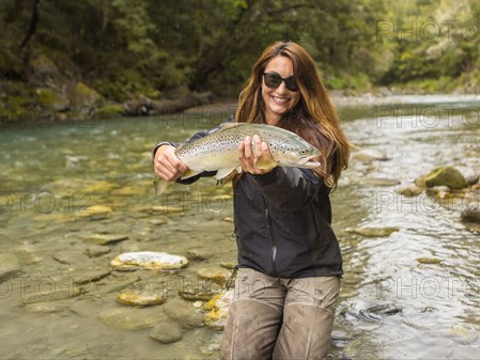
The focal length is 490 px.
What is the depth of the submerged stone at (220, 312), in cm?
411.7
